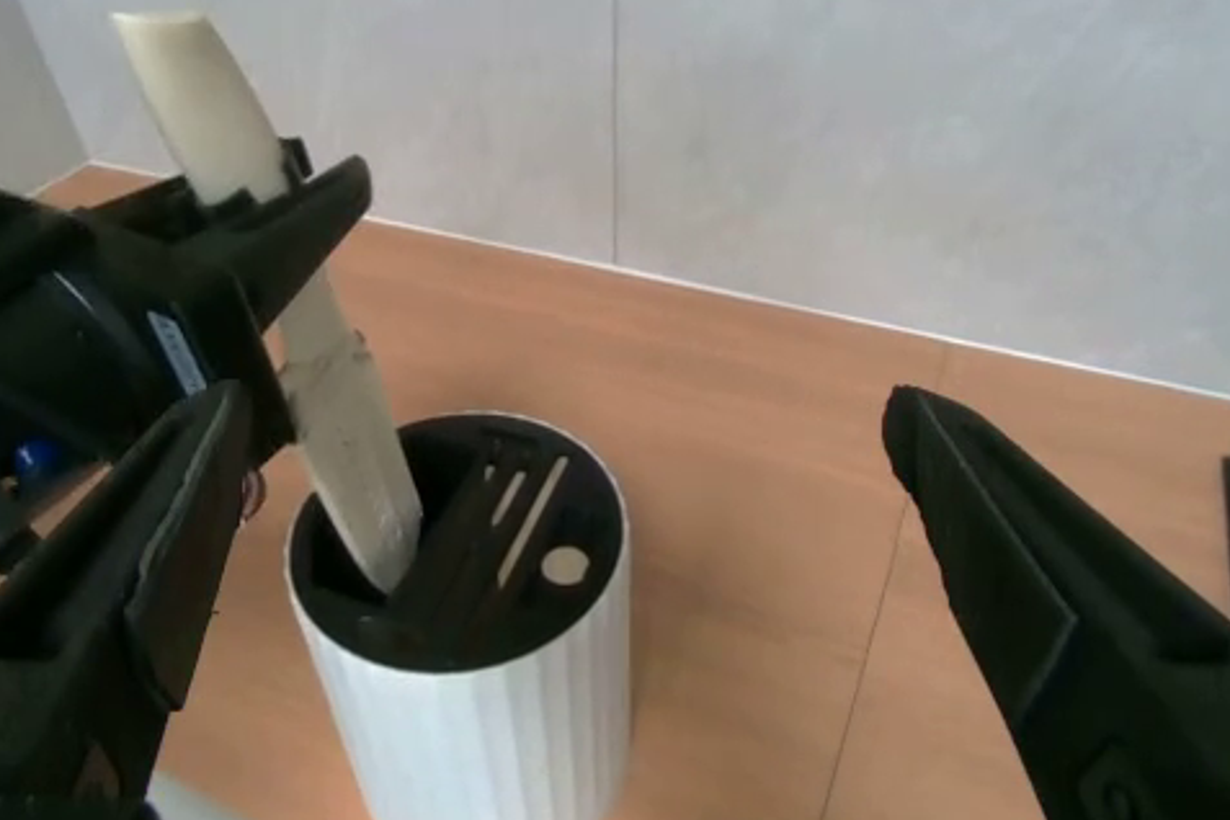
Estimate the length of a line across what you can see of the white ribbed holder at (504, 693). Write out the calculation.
Physical size ≈ 13.6 cm
Opposite edges: (341, 734), (628, 663)
Size in the image = sqrt((628 - 341)^2 + (734 - 663)^2) = 296 px
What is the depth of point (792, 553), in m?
0.566
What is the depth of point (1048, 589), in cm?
8.5
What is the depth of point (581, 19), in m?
0.680
